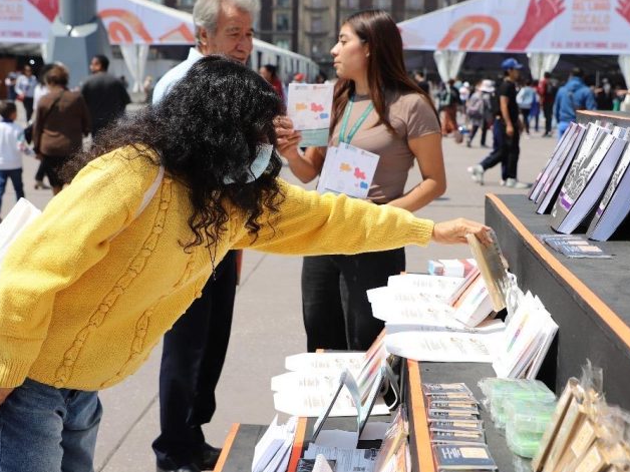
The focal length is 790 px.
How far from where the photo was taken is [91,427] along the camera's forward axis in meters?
2.05

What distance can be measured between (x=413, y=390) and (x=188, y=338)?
1206mm

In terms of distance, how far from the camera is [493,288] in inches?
87.5

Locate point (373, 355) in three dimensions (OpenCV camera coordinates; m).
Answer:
(0.18, 0.37, 2.48)

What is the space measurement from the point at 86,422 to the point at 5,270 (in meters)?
0.55

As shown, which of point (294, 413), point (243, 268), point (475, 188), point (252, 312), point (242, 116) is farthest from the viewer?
point (475, 188)

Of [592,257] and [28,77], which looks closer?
[592,257]

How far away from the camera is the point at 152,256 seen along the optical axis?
5.67 feet

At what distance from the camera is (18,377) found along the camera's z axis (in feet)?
5.46

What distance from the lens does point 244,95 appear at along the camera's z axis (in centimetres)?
174

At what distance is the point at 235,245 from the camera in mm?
2151

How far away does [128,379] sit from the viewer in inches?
167

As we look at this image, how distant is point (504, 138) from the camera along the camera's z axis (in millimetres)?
10528

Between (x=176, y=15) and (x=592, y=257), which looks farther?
(x=176, y=15)

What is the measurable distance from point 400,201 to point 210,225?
1373 mm

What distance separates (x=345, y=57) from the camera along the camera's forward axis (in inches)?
118

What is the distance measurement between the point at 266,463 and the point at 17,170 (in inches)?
266

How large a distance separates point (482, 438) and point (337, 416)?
2.95ft

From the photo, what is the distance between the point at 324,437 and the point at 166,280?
84 centimetres

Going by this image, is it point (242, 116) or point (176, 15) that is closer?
point (242, 116)

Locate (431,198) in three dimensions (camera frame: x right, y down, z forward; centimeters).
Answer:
(47, -15, 312)

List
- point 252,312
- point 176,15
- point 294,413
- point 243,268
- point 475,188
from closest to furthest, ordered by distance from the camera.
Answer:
point 294,413 → point 252,312 → point 243,268 → point 475,188 → point 176,15

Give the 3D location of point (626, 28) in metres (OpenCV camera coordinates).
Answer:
(7.40, -4.93, 18.32)
